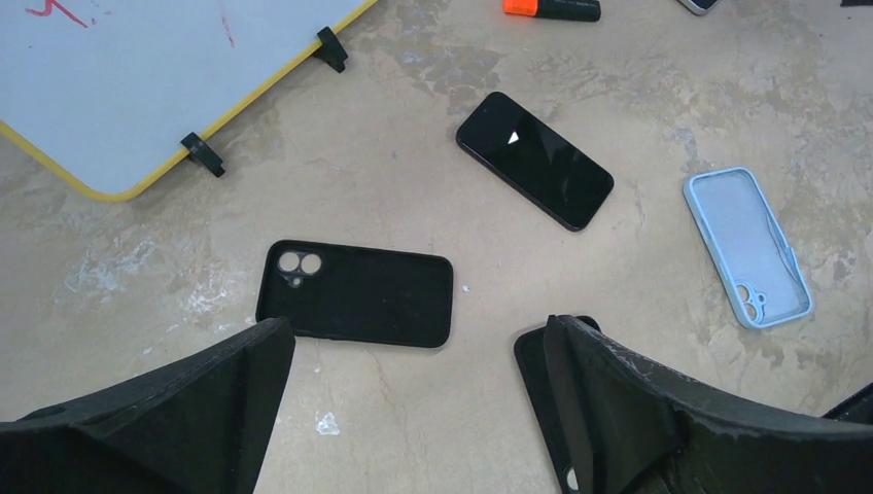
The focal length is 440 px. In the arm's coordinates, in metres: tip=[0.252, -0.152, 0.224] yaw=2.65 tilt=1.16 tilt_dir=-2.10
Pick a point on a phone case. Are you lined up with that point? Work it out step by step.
Phone case: at (374, 298)
Where the gripper would land if lowered vertically: (402, 369)
Error right in the image ≈ -0.026 m
Error up in the image ≈ 0.054 m
Image right, in the arm's axes = (cos(yaw), sin(yaw)) = (cos(2.65), sin(2.65)) = (-0.882, 0.472)
Image up, in the arm's axes = (-sin(yaw), cos(yaw)) = (-0.472, -0.882)
Move = error right × image right + error up × image up = -0.026 × (-0.882, 0.472) + 0.054 × (-0.472, -0.882) = (-0.003, -0.060) m
Goal = tip + move = (0.252, -0.152) + (-0.003, -0.060) = (0.249, -0.212) m
Distance to move = √((-0.003)² + (-0.060)²) = 0.060 m
Lined up (within 0.02 m)? 0.060 ≥ 0.02, so no
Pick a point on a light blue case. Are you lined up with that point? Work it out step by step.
Light blue case: at (737, 225)
Where the gripper would land if lowered vertically: (402, 369)
Error right in the image ≈ 0.316 m
Error up in the image ≈ 0.138 m
Image right, in the arm's axes = (cos(yaw), sin(yaw)) = (cos(2.65), sin(2.65)) = (-0.882, 0.472)
Image up, in the arm's axes = (-sin(yaw), cos(yaw)) = (-0.472, -0.882)
Move = error right × image right + error up × image up = 0.316 × (-0.882, 0.472) + 0.138 × (-0.472, -0.882) = (-0.344, 0.027) m
Goal = tip + move = (0.252, -0.152) + (-0.344, 0.027) = (-0.092, -0.125) m
Distance to move = √((-0.344)² + 0.027²) = 0.345 m
Lined up (within 0.02 m)? 0.345 ≥ 0.02, so no
